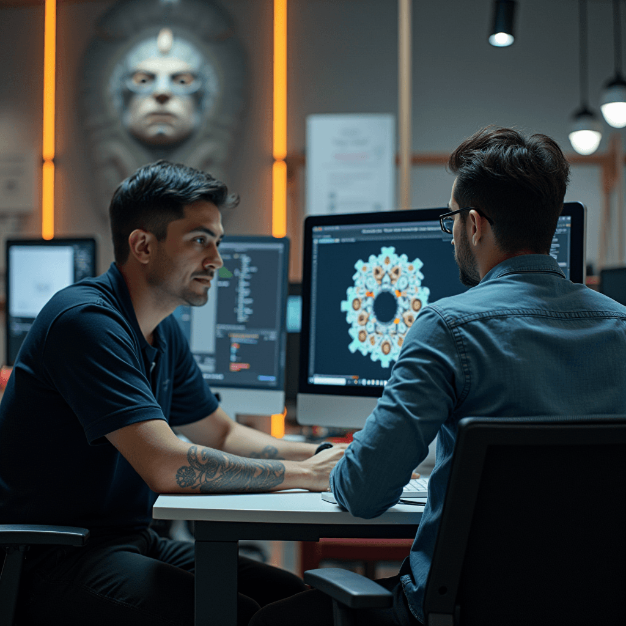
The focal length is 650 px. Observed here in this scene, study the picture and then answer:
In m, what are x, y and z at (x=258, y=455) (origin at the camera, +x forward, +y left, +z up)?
(1.56, 0.13, -0.34)

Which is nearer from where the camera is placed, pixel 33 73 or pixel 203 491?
pixel 203 491

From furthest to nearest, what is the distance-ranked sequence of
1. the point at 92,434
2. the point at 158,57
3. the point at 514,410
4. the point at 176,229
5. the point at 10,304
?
the point at 158,57 → the point at 10,304 → the point at 176,229 → the point at 92,434 → the point at 514,410

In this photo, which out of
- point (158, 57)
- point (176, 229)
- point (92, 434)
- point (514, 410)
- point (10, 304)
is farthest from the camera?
point (158, 57)

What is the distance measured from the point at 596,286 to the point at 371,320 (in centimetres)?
173

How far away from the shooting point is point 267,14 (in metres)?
4.57

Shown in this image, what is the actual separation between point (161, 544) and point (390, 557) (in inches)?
35.7

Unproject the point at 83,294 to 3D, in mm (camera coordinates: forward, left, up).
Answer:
(1262, 448, 35)

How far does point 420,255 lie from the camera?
4.85ft

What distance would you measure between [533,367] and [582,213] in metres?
0.58

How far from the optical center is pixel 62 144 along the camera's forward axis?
468 centimetres

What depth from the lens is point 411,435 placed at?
2.83 ft

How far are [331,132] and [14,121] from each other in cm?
237

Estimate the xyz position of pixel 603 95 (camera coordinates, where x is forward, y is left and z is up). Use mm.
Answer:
(4008, -1802, 1347)

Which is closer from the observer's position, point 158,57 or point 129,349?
point 129,349

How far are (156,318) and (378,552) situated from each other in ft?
3.67

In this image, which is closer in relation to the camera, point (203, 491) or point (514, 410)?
point (514, 410)

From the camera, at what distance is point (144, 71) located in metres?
4.52

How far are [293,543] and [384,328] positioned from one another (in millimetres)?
2034

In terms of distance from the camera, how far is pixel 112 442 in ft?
3.74

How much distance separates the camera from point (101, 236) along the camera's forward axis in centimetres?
468

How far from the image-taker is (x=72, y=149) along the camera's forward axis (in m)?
4.66

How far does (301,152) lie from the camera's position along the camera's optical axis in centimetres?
452
